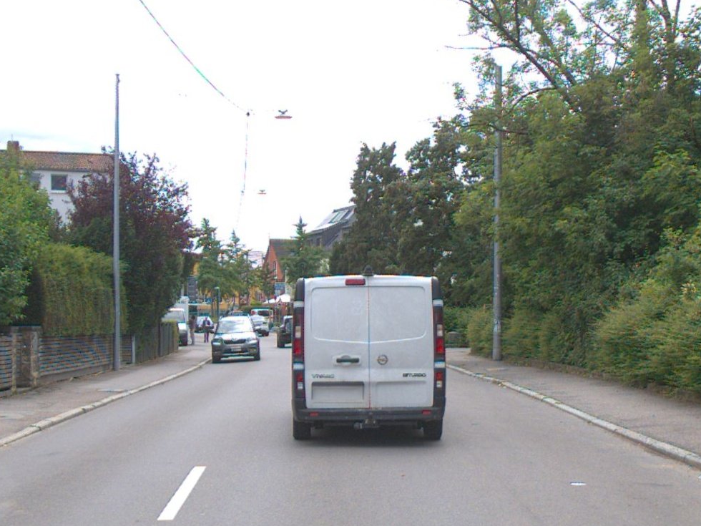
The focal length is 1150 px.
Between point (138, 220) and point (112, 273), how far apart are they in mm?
5464

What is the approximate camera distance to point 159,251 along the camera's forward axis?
38.4 m

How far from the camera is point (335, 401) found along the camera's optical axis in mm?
13180

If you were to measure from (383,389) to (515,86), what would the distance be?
19.9 metres

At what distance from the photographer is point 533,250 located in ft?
115

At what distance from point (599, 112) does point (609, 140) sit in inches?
27.0

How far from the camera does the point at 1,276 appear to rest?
22.0m

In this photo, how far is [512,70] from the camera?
3313 centimetres

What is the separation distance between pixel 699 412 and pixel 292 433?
6176mm

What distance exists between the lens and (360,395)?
43.3 feet

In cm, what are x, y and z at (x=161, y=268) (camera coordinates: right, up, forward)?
(-637, -16, 3890)

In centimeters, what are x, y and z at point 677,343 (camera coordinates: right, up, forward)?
(529, -124, 1861)

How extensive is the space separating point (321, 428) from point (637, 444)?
4059 millimetres

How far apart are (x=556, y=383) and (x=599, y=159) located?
20.7 feet

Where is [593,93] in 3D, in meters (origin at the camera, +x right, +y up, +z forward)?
(5.81, 3.85, 27.74)

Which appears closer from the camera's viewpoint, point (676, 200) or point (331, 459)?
point (331, 459)

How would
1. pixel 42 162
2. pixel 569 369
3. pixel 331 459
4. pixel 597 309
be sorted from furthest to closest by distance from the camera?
1. pixel 42 162
2. pixel 569 369
3. pixel 597 309
4. pixel 331 459

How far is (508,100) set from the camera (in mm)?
36562

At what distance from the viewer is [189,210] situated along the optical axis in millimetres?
39430

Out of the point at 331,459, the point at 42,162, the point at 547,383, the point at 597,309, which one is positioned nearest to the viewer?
the point at 331,459

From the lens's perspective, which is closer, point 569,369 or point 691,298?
point 691,298

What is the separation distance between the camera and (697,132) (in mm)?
25875
